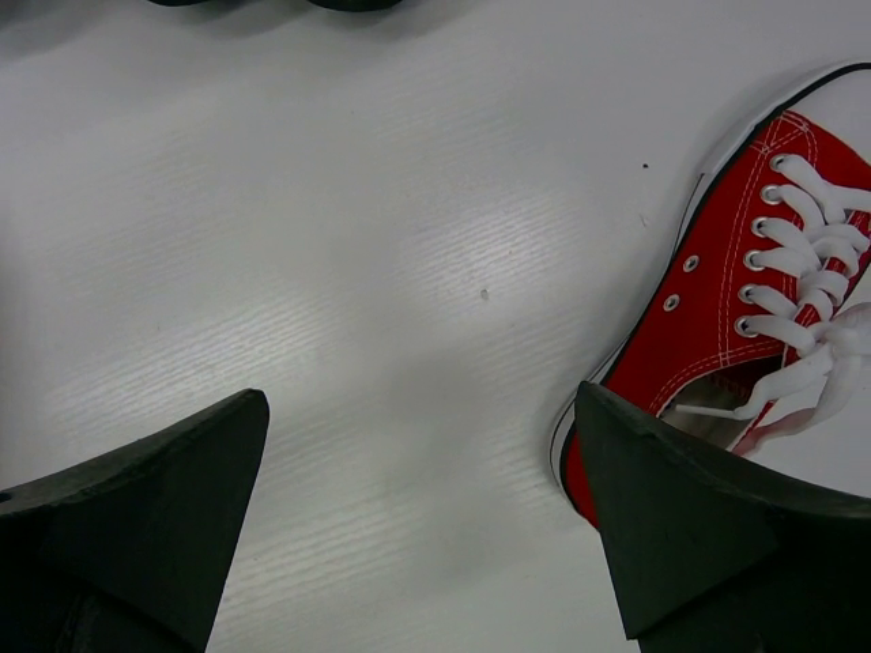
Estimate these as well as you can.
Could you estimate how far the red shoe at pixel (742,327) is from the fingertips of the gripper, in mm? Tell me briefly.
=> Looks like 145 mm.
